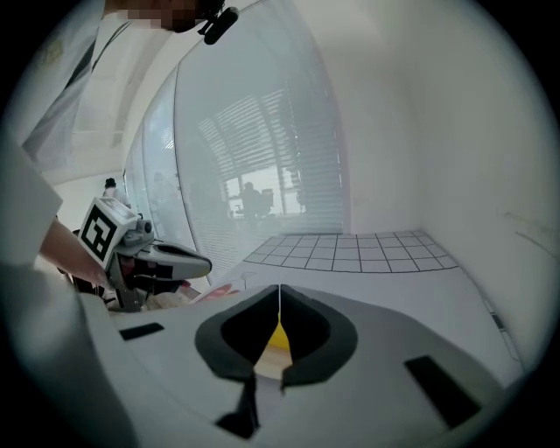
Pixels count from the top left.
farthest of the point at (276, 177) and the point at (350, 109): the point at (276, 177)
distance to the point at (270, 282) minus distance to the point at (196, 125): -36 centimeters
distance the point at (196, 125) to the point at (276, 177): 68 centimeters
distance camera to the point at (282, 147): 50 centimeters
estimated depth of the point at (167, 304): 113 centimeters
